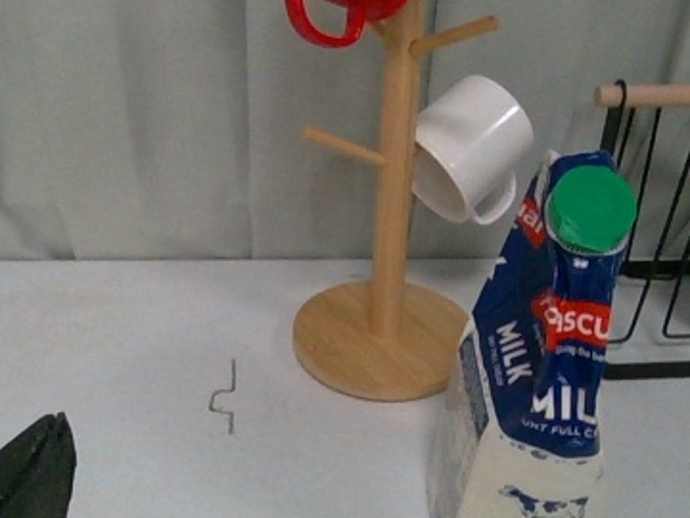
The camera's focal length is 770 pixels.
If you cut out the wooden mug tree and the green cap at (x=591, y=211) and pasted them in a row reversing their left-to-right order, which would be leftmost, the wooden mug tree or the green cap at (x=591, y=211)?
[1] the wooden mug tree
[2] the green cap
[2] the green cap
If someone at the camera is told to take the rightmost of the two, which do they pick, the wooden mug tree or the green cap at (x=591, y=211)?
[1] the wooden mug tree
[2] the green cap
[2] the green cap
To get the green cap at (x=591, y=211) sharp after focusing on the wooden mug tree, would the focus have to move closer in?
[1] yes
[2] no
[1] yes
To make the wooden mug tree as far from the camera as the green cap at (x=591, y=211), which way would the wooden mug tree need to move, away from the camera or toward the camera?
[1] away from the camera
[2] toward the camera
[2] toward the camera
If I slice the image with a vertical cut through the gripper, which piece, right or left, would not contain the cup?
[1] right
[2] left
[2] left
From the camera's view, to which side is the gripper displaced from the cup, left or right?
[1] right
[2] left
[2] left
